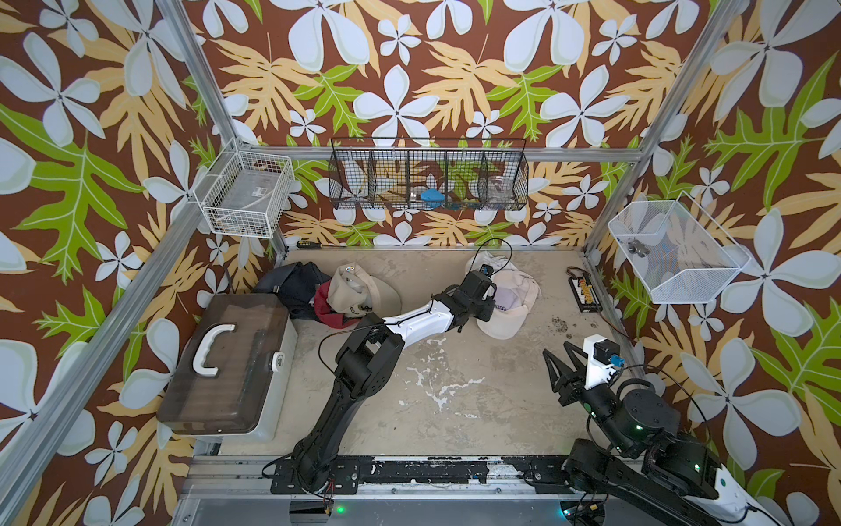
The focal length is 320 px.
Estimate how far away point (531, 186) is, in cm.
104.1
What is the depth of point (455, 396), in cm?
88.0
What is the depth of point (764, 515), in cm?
47.2
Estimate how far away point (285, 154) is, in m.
0.925
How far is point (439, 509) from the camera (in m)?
0.724
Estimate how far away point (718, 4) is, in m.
0.701
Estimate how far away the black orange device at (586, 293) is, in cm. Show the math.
Real size ≈ 13.3 cm
Endpoints: (577, 276), (594, 310)
Apparent size = √((594 - 577)² + (310 - 276)²) = 38 px
Distance = focal length × real size / apparent size = 320 × 13.3 / 38 = 112.0 cm
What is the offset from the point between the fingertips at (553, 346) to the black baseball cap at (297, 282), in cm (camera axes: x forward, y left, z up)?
37.4, 66.1, 12.7
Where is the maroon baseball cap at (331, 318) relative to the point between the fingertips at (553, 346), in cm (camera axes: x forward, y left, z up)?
25.1, 51.9, 2.7
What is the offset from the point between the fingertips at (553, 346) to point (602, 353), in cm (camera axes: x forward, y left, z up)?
-13.2, -2.3, 1.7
